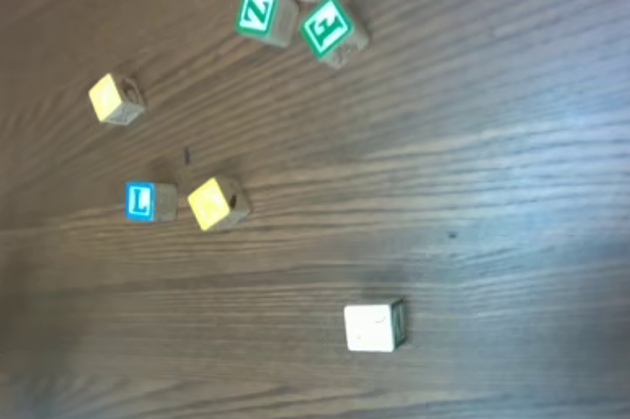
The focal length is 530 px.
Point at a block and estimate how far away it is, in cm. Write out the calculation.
Location: (221, 204)
Endpoints: (195, 216), (241, 192)
Size in the image = √((241 - 195)² + (216 - 192)²) = 52 px
True size ≈ 4.0 cm
Distance = focal length × true size / size in the image = 530 × 4.0 / 52 = 40.8 cm
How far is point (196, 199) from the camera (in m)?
0.41
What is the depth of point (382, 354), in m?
0.37
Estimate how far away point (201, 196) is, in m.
0.41
